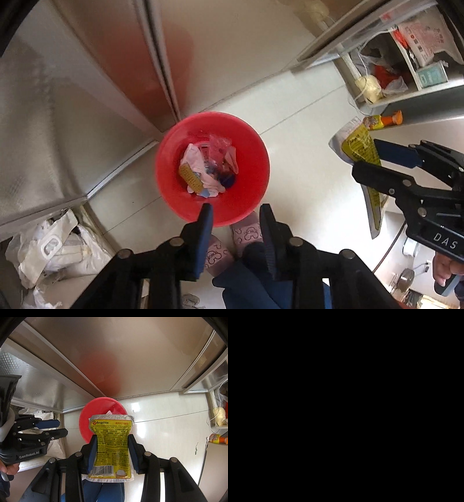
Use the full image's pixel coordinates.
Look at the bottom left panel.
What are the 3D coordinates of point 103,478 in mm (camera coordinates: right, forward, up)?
(-11, 82, -80)

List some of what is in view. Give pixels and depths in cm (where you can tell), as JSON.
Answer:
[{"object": "yellow foil packet", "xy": [111, 440], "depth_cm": 10.7}, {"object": "red bin", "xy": [85, 420]}]

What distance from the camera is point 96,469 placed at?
8.8 centimetres

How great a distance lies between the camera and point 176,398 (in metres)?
0.497

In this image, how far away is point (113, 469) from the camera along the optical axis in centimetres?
9.0

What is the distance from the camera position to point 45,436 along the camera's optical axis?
118mm

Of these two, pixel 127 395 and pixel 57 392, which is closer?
pixel 57 392

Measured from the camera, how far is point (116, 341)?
122 millimetres

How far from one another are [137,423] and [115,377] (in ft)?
1.178

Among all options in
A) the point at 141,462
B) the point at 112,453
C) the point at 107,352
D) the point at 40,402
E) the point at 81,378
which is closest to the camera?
the point at 141,462

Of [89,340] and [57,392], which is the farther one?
[57,392]

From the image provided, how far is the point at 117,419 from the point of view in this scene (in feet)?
0.383

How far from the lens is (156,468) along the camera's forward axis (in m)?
0.052

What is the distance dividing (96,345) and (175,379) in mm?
288

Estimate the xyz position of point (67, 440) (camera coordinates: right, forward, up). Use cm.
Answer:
(-35.4, 59.7, -23.6)

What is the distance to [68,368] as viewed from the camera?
167 millimetres

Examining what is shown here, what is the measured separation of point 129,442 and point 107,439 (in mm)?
27

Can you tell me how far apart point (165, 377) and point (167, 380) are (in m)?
0.030
